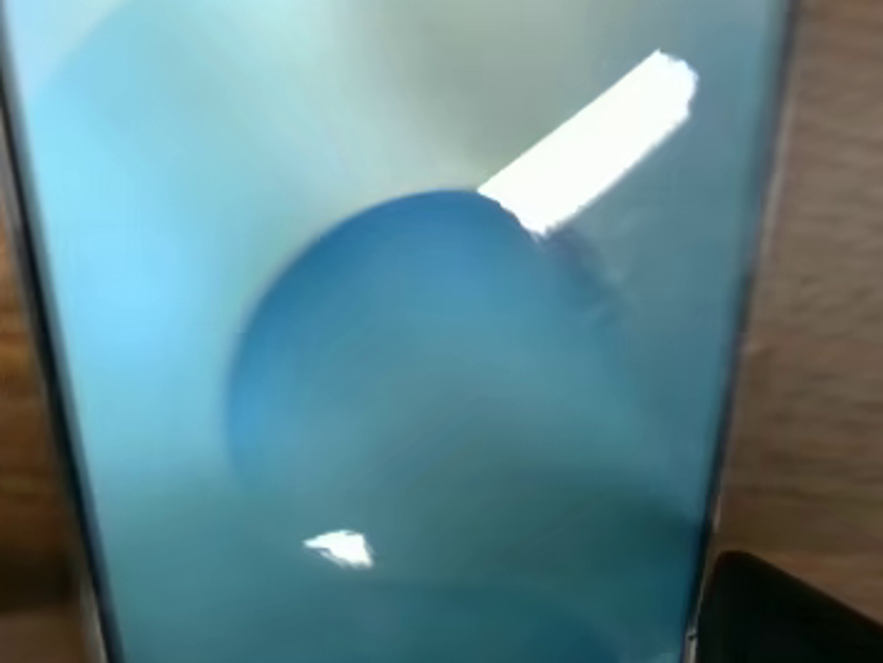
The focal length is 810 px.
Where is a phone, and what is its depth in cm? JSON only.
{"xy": [383, 93], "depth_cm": 8.0}
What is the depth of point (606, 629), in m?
0.105
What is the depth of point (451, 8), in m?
0.078
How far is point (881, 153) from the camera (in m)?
0.087
